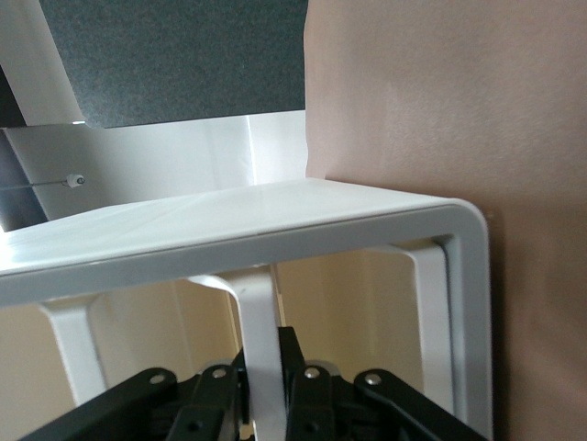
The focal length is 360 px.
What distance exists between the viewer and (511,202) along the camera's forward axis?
128mm

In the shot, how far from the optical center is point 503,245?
135mm

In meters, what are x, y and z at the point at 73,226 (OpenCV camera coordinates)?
(-0.150, 0.001, 0.237)

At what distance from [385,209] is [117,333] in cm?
11.7

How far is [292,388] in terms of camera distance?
120 mm

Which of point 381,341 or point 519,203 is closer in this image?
point 519,203

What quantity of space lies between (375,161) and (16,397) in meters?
0.252

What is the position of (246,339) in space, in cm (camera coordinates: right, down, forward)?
(-1.7, 4.0, 12.2)

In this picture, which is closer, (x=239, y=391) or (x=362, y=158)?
(x=239, y=391)

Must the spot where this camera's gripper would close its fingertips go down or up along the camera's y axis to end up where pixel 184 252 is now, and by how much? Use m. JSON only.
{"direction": "up", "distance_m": 0.053}

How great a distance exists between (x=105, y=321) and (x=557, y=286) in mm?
159

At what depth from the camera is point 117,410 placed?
0.319 feet

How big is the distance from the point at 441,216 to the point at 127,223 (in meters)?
0.170

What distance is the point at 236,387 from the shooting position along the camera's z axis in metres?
0.115

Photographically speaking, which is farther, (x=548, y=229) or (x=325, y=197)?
(x=325, y=197)

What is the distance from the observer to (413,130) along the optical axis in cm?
19.9

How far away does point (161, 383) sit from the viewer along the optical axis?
0.110m

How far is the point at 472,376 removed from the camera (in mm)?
142

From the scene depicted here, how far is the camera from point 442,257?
0.136 m

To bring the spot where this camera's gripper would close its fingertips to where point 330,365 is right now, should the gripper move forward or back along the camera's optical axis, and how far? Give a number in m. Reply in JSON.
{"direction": "back", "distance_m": 0.027}

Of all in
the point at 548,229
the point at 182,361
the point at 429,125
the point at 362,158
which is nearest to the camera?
the point at 548,229

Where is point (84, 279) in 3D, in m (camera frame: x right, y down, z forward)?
(-0.071, 0.018, 0.118)

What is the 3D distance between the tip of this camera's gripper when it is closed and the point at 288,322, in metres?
0.209

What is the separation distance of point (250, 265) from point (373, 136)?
0.177 meters

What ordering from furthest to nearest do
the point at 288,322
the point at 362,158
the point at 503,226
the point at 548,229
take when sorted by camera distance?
the point at 288,322
the point at 362,158
the point at 503,226
the point at 548,229

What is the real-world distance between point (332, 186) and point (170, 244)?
0.559 ft

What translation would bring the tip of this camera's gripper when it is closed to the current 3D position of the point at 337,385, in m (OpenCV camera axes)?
(0.024, -0.008, -0.045)
